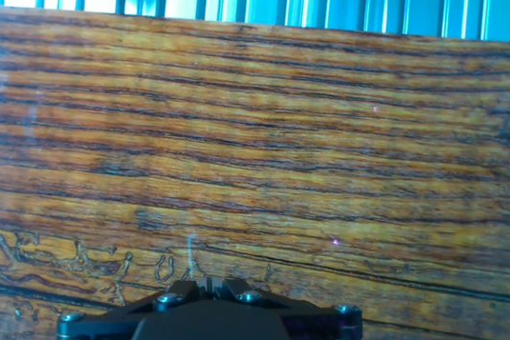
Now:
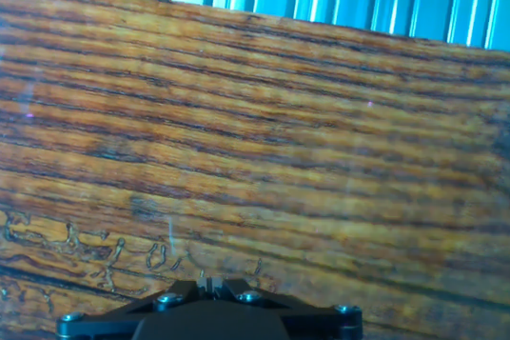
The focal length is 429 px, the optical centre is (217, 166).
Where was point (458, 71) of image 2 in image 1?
[454, 65]
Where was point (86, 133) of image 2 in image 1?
[89, 151]
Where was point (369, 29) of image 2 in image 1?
[361, 30]
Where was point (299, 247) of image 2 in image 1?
[307, 250]
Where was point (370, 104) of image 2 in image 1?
[368, 103]
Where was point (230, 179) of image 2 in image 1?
[233, 187]
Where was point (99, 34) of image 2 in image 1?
[97, 55]
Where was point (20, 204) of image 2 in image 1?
[28, 224]
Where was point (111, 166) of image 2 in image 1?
[115, 181]
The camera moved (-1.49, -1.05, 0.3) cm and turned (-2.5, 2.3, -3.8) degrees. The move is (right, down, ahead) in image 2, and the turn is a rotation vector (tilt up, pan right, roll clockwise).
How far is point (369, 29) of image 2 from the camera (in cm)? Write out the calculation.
Match in image 1: (361, 30)
Lens distortion: small
Corrected for the turn = (361, 30) rotated by (2.5, -2.3, 3.8) degrees = (353, 20)
Parallax in x = 353 - 369 = -16 px
Pixels from centre = 353 - 217 = 136 px
Depth = (focal length * move right - pixels from centre * move ahead) / parallax = (429 * (-1.49) - 136 * 0.3) / (-16) = (-639.21 - 40.8) / (-16) = -680.01 / (-16) = 42.5 cm
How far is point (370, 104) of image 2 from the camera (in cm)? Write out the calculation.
Match in image 1: (368, 103)
Lens distortion: small
Corrected for the turn = (368, 103) rotated by (2.5, -2.3, 3.8) degrees = (354, 94)
Parallax in x = 354 - 370 = -16 px
Pixels from centre = 354 - 217 = 137 px
Depth = (focal length * move right - pixels from centre * move ahead) / parallax = (429 * (-1.49) - 137 * 0.3) / (-16) = (-639.21 - 41.1) / (-16) = -680.31 / (-16) = 42.5 cm
